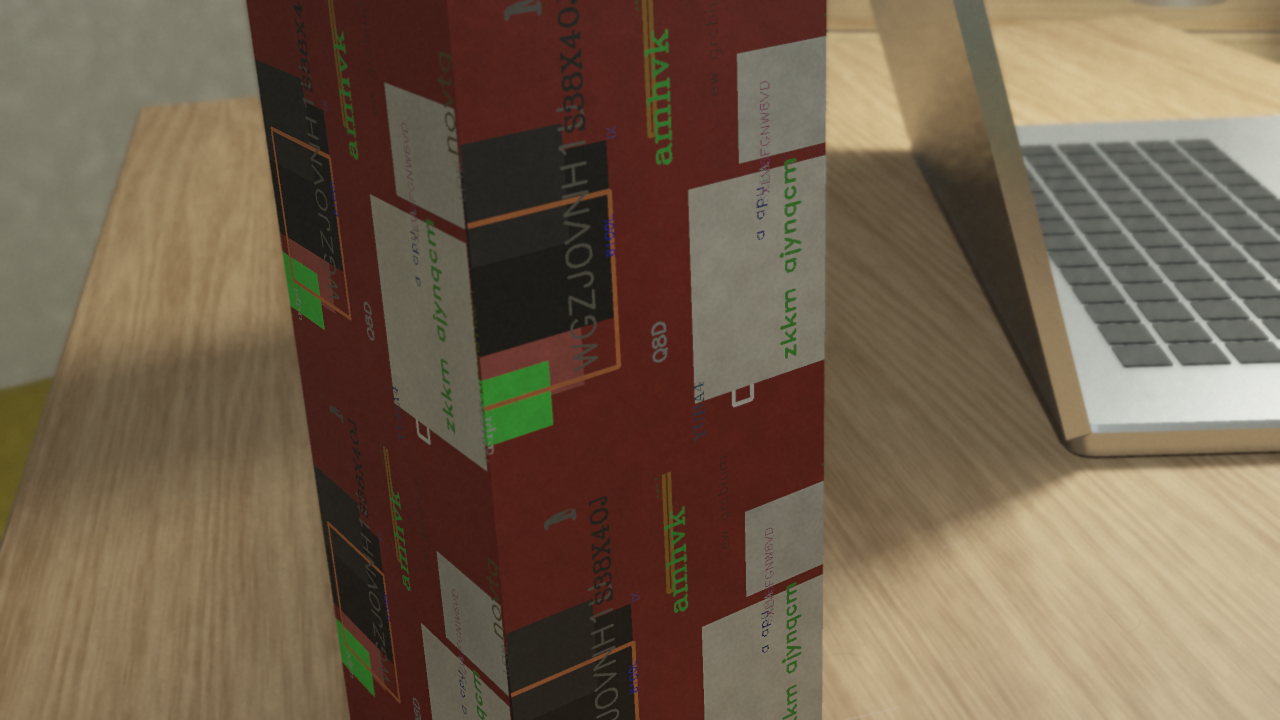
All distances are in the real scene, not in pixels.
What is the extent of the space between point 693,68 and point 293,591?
244mm

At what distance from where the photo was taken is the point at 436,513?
0.252 metres

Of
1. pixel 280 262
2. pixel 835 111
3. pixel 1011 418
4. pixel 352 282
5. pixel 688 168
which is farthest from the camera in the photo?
pixel 835 111

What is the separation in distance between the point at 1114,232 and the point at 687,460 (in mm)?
421

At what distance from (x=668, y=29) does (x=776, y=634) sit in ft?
0.378

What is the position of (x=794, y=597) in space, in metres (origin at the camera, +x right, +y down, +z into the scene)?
(0.028, 0.043, 0.278)

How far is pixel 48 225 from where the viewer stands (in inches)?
107.03

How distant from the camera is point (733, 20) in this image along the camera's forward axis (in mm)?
229

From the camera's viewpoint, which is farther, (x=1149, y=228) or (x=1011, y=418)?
(x=1149, y=228)

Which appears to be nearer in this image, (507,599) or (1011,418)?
(507,599)

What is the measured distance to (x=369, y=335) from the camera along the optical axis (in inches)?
10.07

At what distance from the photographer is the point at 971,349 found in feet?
1.810

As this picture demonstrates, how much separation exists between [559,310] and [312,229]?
0.060 m

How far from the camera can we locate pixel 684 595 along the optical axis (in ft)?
0.858

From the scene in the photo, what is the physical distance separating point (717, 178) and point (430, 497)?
7.1 cm

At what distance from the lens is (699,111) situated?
0.231 metres

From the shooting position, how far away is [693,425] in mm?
250

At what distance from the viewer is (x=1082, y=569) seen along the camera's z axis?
41.3cm

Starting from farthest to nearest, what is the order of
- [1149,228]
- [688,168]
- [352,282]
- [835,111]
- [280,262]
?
[835,111] → [280,262] → [1149,228] → [352,282] → [688,168]

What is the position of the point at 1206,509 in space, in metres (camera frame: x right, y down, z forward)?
(0.164, 0.043, 0.440)

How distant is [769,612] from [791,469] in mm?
28

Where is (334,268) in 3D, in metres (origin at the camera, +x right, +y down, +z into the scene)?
(-0.052, -0.016, 0.261)

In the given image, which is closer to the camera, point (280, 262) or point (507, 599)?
point (507, 599)
